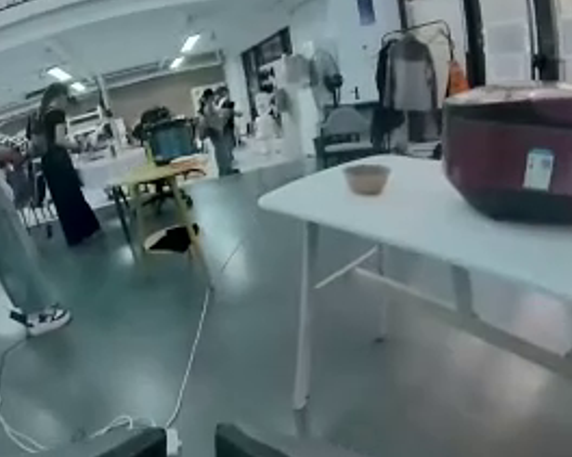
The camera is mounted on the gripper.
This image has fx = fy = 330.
i need the depth for the spot at pixel [310, 230] 85 cm
Compute the norm of the vector from the spot at pixel [367, 33] to the spot at pixel [33, 310]. 454 cm
Quick one: depth of the spot at pixel [352, 135]? 341 cm
What's farther from the viewpoint: the spot at pixel [170, 338] or the spot at pixel [367, 33]? the spot at pixel [367, 33]
Please report the distance between the lens and the spot at pixel [33, 310]. 140 cm
What's the camera's distance to the spot at pixel [213, 72]? 489 cm
How far from the spot at pixel [213, 72] is the spot at pixel [319, 395]? 501 cm
Range to the spot at pixel [319, 395]? 111 cm
